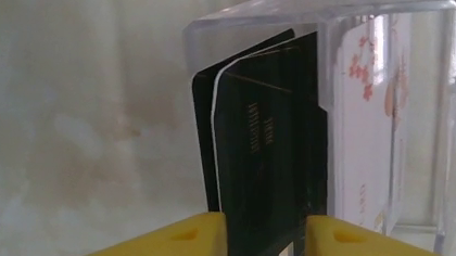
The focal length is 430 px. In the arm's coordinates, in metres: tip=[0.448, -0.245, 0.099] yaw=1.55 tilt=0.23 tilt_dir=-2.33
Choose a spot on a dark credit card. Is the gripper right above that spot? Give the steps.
Dark credit card: pixel (270, 141)
Spot straight below the gripper: (280, 183)
Offset right in the picture ≈ -0.002 m
Offset up in the picture ≈ 0.011 m
Picture right, in the arm's axes = (cos(yaw), sin(yaw)) = (cos(1.55), sin(1.55)) = (0.021, 1.000)
Picture up, in the arm's axes = (-sin(yaw), cos(yaw)) = (-1.000, 0.021)
Move = offset right * picture right + offset up * picture up = -0.002 * (0.021, 1.000) + 0.011 * (-1.000, 0.021) = (-0.011, -0.002) m
New position = tip + move = (0.448, -0.245) + (-0.011, -0.002) = (0.437, -0.247) m
Distance to move = sqrt((-0.011)^2 + (-0.002)^2) = 0.011 m
Lined up (within 0.02 m)? 0.011 < 0.02, so yes
